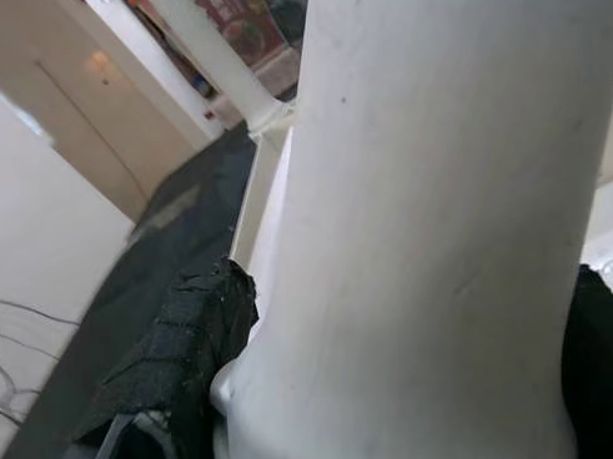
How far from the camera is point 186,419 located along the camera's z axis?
0.063 metres

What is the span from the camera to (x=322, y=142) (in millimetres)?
55

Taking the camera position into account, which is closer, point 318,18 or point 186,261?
point 318,18

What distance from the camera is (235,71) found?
52.1 centimetres

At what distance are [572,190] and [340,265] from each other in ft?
0.088

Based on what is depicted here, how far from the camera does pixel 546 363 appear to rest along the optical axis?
0.059 m

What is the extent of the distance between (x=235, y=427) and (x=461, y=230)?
0.121ft

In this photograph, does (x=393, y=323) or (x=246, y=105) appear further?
(x=246, y=105)

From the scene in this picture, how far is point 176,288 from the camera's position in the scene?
0.277 feet

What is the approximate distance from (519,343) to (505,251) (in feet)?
0.037

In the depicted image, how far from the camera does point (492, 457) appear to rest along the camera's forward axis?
0.185 ft

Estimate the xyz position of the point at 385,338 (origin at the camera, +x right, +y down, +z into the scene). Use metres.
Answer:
(0.008, 0.012, 0.054)

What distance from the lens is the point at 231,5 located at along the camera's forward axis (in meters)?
1.050

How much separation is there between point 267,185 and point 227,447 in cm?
36.7

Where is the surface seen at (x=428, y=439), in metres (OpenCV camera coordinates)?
(0.013, 0.023, 0.055)

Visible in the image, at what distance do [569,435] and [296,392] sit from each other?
0.121 feet

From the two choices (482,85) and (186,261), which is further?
(186,261)

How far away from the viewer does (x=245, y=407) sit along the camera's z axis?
6.3 centimetres

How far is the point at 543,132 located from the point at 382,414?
35 mm

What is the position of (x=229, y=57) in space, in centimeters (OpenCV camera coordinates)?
(-7.8, -17.3, 51.6)

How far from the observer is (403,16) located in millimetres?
50
